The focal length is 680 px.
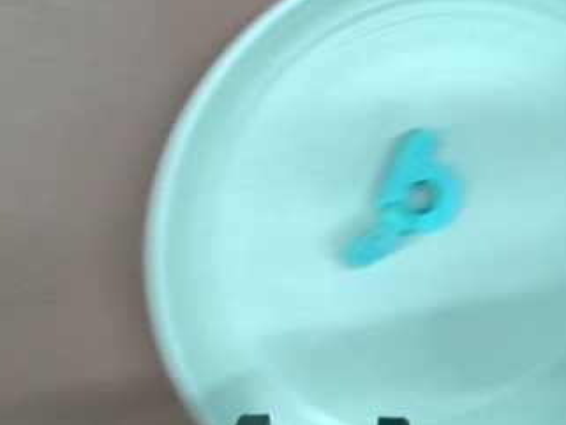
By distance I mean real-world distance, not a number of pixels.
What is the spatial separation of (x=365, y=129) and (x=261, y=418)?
104 mm

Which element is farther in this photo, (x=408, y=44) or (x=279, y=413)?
(x=279, y=413)

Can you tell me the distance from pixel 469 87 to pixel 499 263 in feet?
0.204

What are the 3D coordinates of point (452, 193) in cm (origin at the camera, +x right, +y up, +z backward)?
(5.7, 0.6, -22.3)

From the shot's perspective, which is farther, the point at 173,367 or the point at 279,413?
the point at 279,413

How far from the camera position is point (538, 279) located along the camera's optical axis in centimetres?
23.3

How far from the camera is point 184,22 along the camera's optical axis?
222 millimetres

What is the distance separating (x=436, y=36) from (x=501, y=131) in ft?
0.127

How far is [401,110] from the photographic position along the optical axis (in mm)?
221

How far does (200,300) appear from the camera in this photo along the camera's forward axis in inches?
8.82

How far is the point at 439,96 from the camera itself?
22.0 cm

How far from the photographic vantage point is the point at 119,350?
24.5cm

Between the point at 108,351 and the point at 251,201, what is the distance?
0.074m

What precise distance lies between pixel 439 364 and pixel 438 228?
2.02 inches

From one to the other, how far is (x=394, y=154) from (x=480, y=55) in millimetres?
43

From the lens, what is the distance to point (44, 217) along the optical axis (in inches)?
9.27

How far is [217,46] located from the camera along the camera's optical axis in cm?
22.3

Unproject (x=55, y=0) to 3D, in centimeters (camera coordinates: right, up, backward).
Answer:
(-7.0, 6.6, -22.1)

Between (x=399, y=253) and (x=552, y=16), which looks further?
(x=399, y=253)

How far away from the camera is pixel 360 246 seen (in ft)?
0.747

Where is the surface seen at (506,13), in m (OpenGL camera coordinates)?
(0.071, 0.063, -0.209)
